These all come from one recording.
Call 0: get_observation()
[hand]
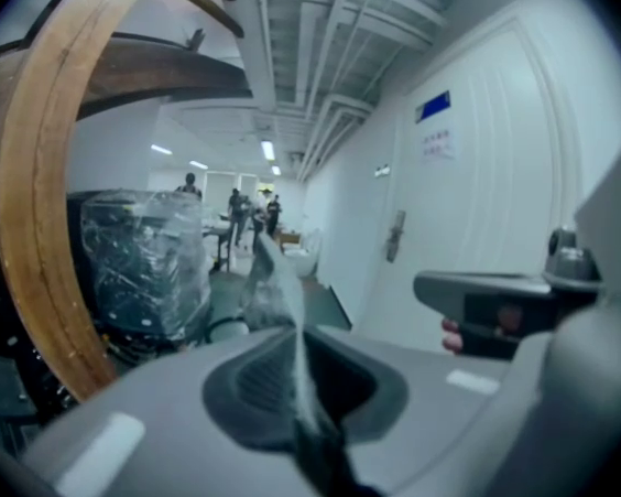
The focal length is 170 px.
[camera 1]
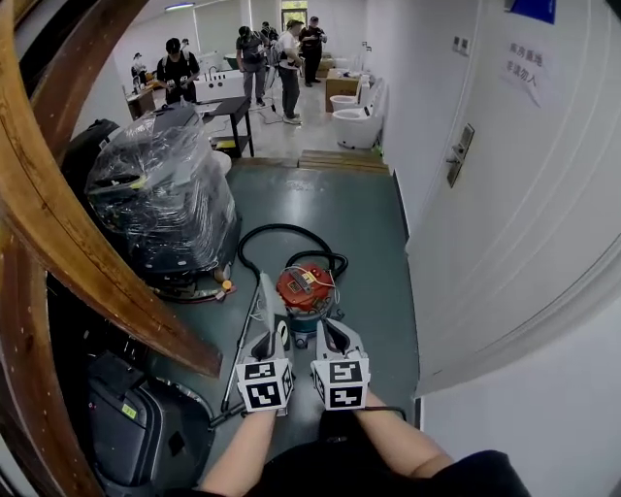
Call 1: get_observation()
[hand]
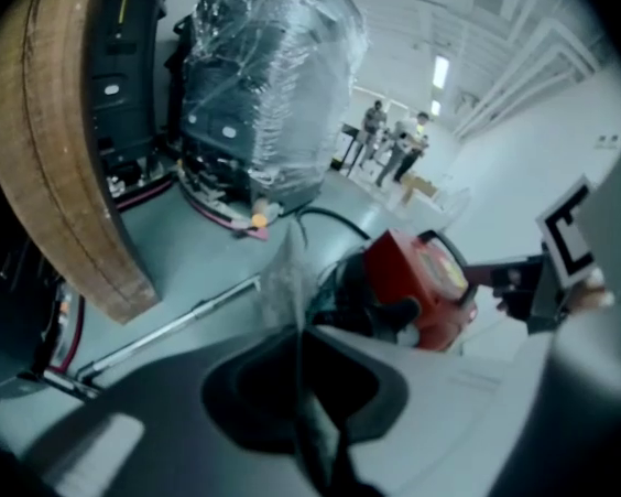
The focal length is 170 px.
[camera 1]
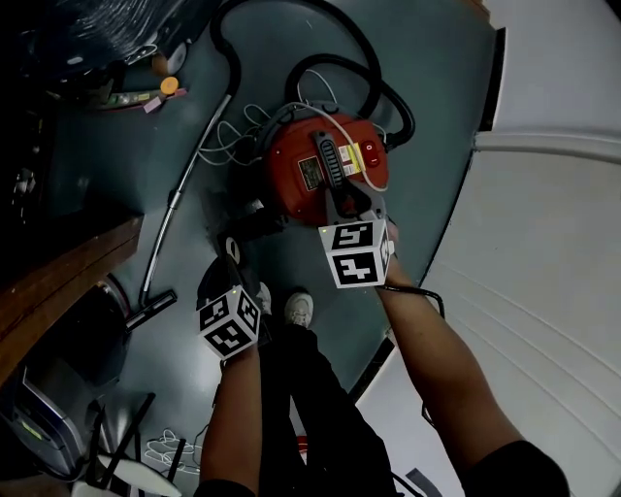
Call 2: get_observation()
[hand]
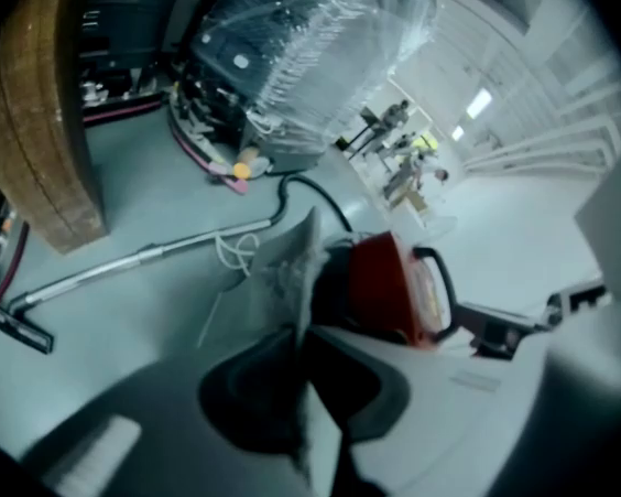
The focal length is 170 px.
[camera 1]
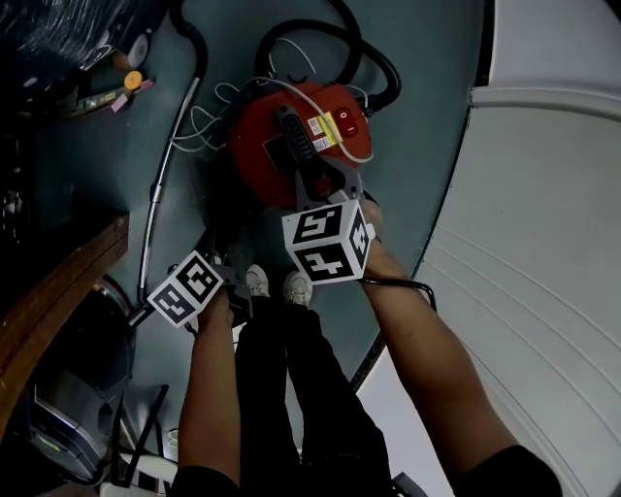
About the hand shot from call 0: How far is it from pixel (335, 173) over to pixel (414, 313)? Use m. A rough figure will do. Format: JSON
{"answer_m": 2.5}
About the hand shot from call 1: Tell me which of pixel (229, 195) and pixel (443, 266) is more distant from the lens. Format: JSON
{"answer": "pixel (229, 195)"}
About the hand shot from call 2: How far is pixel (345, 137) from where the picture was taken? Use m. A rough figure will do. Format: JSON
{"answer_m": 1.7}
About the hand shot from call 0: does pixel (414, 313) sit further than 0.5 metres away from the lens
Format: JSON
{"answer": true}
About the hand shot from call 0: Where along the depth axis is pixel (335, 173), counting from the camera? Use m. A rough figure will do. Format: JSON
{"answer_m": 2.7}
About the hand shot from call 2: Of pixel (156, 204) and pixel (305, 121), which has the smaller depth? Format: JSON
{"answer": "pixel (156, 204)"}
